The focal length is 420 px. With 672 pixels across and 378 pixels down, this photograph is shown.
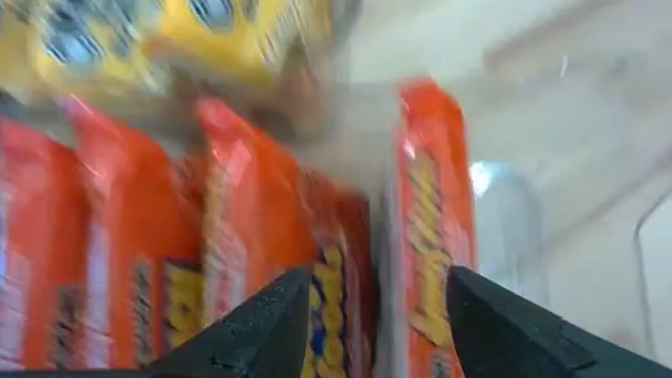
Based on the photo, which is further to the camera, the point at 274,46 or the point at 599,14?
the point at 599,14

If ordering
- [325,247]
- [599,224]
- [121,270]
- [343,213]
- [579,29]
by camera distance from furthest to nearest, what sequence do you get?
[579,29]
[599,224]
[343,213]
[325,247]
[121,270]

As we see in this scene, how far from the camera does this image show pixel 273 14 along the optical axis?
8.12 inches

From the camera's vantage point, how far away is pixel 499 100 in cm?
25.6

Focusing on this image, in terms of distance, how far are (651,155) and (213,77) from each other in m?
0.245

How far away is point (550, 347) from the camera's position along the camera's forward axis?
0.063m

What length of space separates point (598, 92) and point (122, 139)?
257 millimetres

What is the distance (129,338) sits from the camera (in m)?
0.137

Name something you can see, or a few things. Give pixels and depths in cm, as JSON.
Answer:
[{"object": "upright orange packet", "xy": [432, 195], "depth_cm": 14.9}]

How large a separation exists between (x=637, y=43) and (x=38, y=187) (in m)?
0.321

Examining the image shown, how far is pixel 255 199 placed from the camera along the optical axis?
0.143 meters

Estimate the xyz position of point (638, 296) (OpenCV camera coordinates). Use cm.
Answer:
(16.7, 5.9, 22.5)

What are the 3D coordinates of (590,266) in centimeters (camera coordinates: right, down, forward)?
(14.3, 4.4, 23.1)

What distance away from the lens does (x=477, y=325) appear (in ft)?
0.276

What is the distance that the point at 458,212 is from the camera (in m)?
0.150

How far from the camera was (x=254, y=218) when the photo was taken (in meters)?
0.141

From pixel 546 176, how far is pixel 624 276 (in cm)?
6.9

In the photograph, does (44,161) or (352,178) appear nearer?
(44,161)
